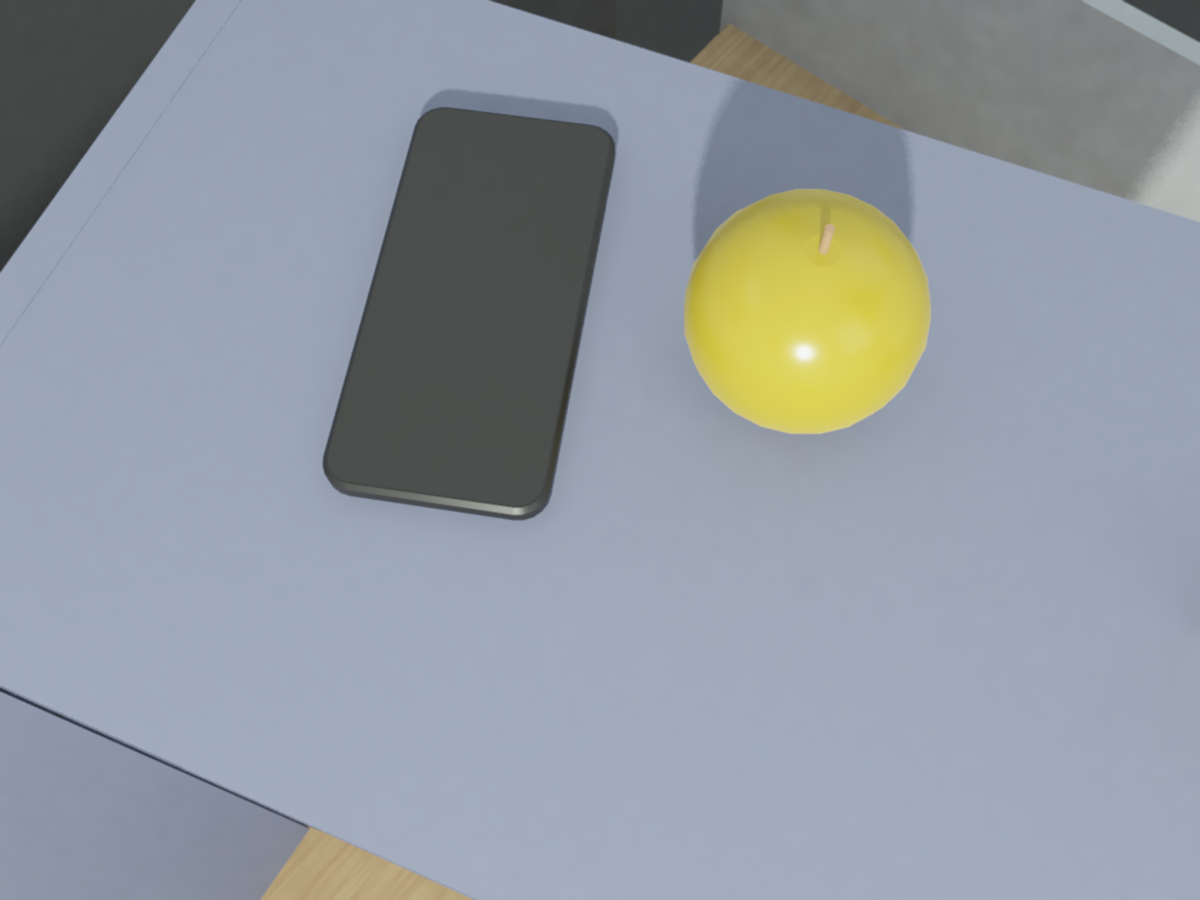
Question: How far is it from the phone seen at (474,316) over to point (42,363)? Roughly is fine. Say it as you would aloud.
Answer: Fourteen centimetres.

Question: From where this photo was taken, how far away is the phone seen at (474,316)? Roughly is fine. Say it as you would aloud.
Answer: Thirty-six centimetres.

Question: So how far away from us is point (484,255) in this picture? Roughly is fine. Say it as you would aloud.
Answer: Thirty-seven centimetres.

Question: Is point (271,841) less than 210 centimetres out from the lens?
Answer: Yes.

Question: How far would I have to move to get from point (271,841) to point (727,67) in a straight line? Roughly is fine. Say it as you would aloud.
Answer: Eighty-six centimetres.

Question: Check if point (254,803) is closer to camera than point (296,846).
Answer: Yes.

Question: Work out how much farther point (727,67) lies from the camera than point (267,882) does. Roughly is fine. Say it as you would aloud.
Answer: Thirty-three centimetres.

